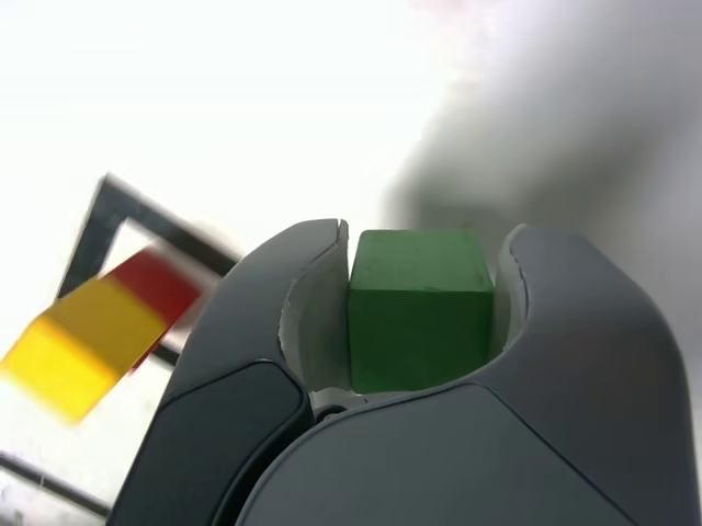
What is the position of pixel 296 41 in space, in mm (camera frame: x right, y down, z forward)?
(-22, -97, 186)

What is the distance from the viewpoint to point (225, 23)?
186 millimetres

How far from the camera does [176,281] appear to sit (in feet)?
0.770

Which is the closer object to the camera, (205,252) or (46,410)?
(205,252)

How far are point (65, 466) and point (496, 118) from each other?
390mm

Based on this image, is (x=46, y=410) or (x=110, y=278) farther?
(x=46, y=410)

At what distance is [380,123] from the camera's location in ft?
0.643

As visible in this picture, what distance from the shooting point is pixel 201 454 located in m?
0.061

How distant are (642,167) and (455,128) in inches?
3.36

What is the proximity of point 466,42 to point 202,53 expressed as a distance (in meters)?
0.117

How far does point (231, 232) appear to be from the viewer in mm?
228

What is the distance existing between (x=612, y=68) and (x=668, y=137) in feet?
0.132

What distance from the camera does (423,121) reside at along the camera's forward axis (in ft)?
0.634

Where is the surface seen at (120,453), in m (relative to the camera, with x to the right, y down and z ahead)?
(-0.170, 0.142, 0.317)

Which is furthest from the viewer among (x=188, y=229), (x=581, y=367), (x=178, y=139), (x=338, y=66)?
(x=188, y=229)

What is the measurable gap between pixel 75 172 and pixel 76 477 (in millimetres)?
254

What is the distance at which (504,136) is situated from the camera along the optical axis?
19.2cm

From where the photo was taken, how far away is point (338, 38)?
0.184 meters

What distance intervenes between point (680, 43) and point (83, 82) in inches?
10.33

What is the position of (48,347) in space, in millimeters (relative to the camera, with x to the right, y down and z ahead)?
(-120, 34, 171)

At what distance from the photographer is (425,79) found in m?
0.186

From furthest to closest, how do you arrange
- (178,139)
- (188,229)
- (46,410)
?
(46,410), (188,229), (178,139)

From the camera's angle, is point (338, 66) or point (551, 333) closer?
point (551, 333)
